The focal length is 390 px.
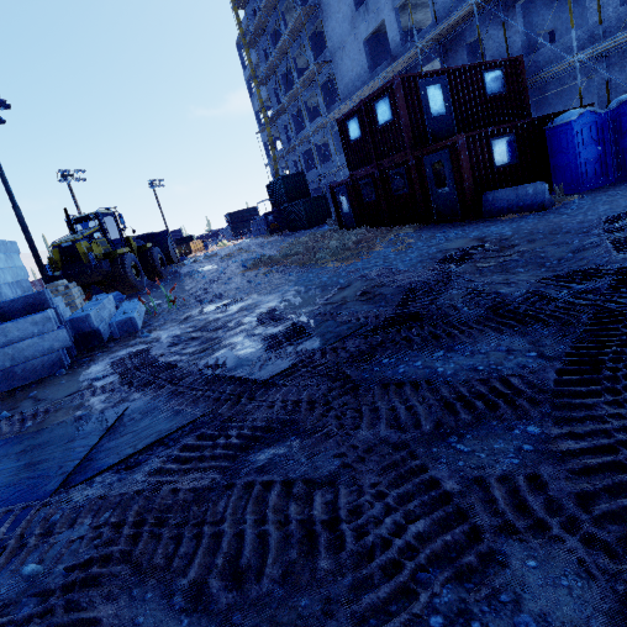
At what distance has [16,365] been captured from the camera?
23.9 feet

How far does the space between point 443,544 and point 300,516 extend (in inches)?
32.5

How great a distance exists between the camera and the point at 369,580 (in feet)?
6.27

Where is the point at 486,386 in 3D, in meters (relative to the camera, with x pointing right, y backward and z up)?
(1.47, -3.35, -0.61)

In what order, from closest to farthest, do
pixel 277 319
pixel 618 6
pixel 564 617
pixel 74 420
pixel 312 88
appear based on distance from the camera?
pixel 564 617 → pixel 74 420 → pixel 277 319 → pixel 618 6 → pixel 312 88

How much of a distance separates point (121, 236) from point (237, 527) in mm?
21278

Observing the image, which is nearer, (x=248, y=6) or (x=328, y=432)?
(x=328, y=432)

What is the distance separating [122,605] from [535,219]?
10517 millimetres

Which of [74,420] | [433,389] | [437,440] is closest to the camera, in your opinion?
[437,440]

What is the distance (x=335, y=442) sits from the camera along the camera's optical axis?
3108 millimetres

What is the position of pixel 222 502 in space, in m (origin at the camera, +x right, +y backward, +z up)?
(-0.61, -2.75, -1.27)

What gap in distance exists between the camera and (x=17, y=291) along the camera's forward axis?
418 inches

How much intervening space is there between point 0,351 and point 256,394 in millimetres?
5723

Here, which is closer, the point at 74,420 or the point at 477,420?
the point at 477,420

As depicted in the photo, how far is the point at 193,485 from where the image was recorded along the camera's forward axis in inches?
119

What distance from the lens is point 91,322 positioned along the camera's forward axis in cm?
888

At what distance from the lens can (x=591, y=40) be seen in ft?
46.5

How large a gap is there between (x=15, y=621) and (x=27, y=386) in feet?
18.9

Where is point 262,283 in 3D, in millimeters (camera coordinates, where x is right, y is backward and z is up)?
(-1473, -11420, 902)

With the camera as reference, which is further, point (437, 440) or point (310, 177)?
point (310, 177)

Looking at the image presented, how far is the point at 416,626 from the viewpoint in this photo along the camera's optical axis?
1645mm

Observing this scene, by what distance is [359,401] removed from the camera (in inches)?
141

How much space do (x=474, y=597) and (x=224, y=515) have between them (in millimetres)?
1527
